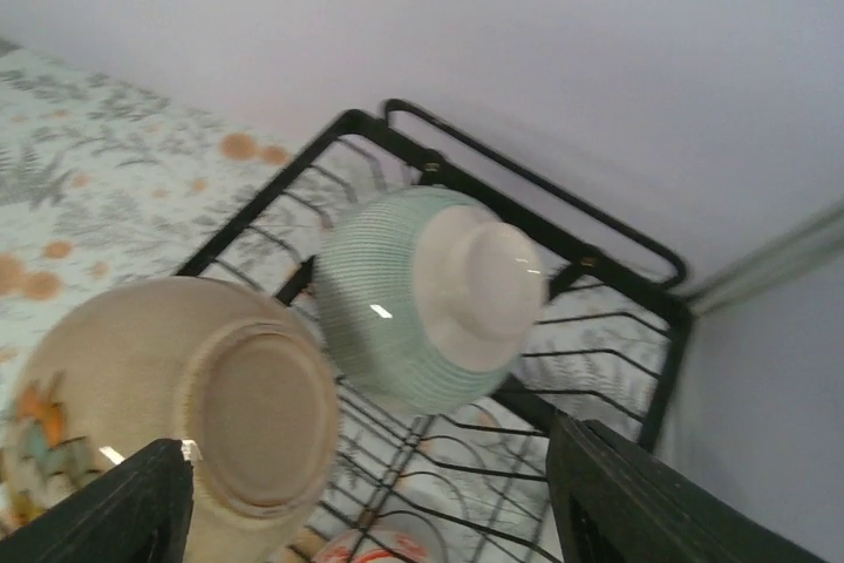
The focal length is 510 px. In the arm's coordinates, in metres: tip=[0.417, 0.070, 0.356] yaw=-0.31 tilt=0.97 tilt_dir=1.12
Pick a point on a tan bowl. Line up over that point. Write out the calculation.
Tan bowl: at (181, 358)
Where the gripper would land: (326, 508)
Gap right in the image: about -0.046 m
Gap up in the image: about 0.035 m
Image right, in the arm's axes = (cos(yaw), sin(yaw)) = (cos(-0.31), sin(-0.31)) = (0.952, -0.305)
Image up, in the arm's axes = (-sin(yaw), cos(yaw)) = (0.305, 0.952)
Move = gap right * image right + gap up * image up = -0.046 * (0.952, -0.305) + 0.035 * (0.305, 0.952) = (-0.033, 0.047) m
Target = tip + move = (0.417, 0.070) + (-0.033, 0.047) = (0.384, 0.117) m
Distance to move = sqrt((-0.033)^2 + 0.047^2) = 0.057 m
Lined up to begin with (within 0.02 m)? 0.057 >= 0.02, so no
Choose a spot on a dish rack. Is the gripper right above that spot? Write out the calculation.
Dish rack: at (436, 474)
Where the gripper would land: (326, 508)
Gap right in the image: about 0.119 m
Gap up in the image: about 0.055 m
Image right, in the arm's axes = (cos(yaw), sin(yaw)) = (cos(-0.31), sin(-0.31)) = (0.952, -0.305)
Image up, in the arm's axes = (-sin(yaw), cos(yaw)) = (0.305, 0.952)
Move = gap right * image right + gap up * image up = 0.119 * (0.952, -0.305) + 0.055 * (0.305, 0.952) = (0.130, 0.016) m
Target = tip + move = (0.417, 0.070) + (0.130, 0.016) = (0.547, 0.086) m
Distance to move = sqrt(0.130^2 + 0.016^2) = 0.131 m
Lined up (within 0.02 m)? 0.131 >= 0.02, so no
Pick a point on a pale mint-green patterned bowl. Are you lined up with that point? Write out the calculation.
Pale mint-green patterned bowl: at (429, 280)
Where the gripper would land: (326, 508)
Gap right in the image: about 0.036 m
Gap up in the image: about 0.081 m
Image right, in the arm's axes = (cos(yaw), sin(yaw)) = (cos(-0.31), sin(-0.31)) = (0.952, -0.305)
Image up, in the arm's axes = (-sin(yaw), cos(yaw)) = (0.305, 0.952)
Move = gap right * image right + gap up * image up = 0.036 * (0.952, -0.305) + 0.081 * (0.305, 0.952) = (0.059, 0.066) m
Target = tip + move = (0.417, 0.070) + (0.059, 0.066) = (0.476, 0.136) m
Distance to move = sqrt(0.059^2 + 0.066^2) = 0.089 m
Lined up (within 0.02 m)? 0.089 >= 0.02, so no
